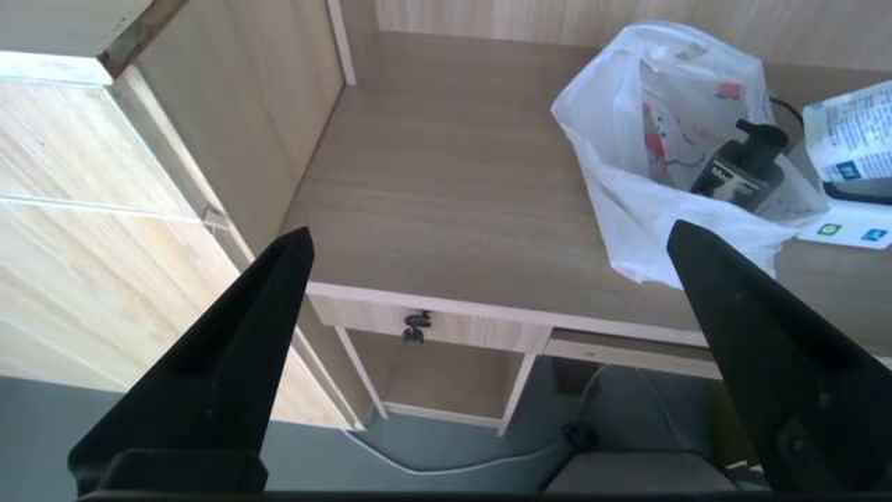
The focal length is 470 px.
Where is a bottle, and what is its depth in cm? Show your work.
Pixel: (742, 176)
Edge pixels: (719, 148), (775, 187)
Apparent span = sqrt((775 - 719)^2 + (187 - 148)^2) = 68 px
Actual span ≈ 6.1 cm
Depth = focal length * actual span / apparent span = 470 * 6.1 / 68 = 42.2 cm
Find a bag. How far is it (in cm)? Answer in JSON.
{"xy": [648, 109], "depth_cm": 57.9}
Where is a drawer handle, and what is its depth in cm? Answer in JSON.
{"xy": [416, 321], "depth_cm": 50.1}
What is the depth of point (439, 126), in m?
0.606
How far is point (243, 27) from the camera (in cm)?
39.5
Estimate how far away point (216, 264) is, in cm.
44.4
